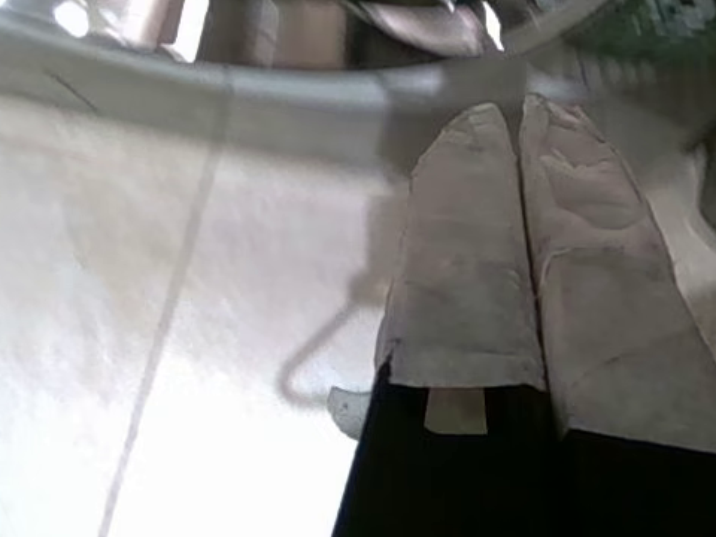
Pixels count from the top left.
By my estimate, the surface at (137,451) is 80.7 cm from the camera.
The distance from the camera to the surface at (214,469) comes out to 80.2 cm.
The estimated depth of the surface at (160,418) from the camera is 80.9 cm.
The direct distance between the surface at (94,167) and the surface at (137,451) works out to 23.7 cm.
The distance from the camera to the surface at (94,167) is 83.4 cm.
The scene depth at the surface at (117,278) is 82.3 cm.
